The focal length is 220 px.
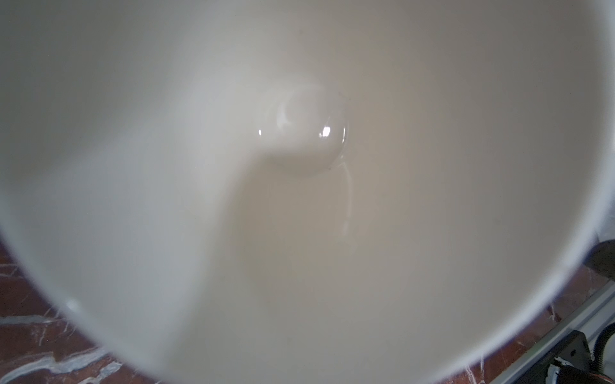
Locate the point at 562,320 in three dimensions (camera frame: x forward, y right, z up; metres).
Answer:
(0.361, 0.430, -0.202)

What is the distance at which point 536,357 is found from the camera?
0.330m

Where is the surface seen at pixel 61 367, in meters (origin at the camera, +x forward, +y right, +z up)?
(0.168, -0.191, -0.129)

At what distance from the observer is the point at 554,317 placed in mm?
356

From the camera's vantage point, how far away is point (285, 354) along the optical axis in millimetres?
65

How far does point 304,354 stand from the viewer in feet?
0.232

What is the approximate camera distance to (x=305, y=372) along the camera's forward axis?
6.8 centimetres

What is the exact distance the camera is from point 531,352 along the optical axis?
32.9 centimetres

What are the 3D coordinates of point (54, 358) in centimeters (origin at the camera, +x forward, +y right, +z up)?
(16.7, -19.5, -12.1)

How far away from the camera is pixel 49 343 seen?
167 millimetres

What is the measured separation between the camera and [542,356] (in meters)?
0.332

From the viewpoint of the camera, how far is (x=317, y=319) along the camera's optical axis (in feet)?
0.192
